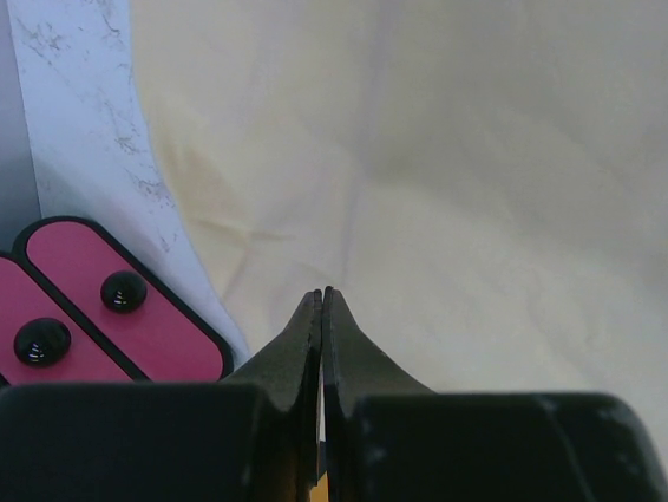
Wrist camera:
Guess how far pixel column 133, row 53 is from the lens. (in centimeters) 25.4 cm.
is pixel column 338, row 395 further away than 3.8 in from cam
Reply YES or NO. NO
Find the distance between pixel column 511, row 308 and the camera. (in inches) 8.0 in, roughly.
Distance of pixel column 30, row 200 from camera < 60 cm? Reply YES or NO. YES
